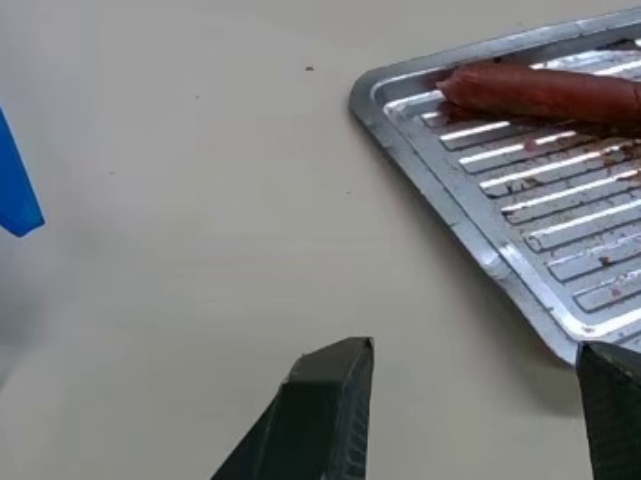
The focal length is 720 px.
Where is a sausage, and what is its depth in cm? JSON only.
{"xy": [493, 89], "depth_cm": 24.1}
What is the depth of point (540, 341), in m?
0.195
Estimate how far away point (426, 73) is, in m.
0.244
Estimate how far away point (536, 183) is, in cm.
23.3
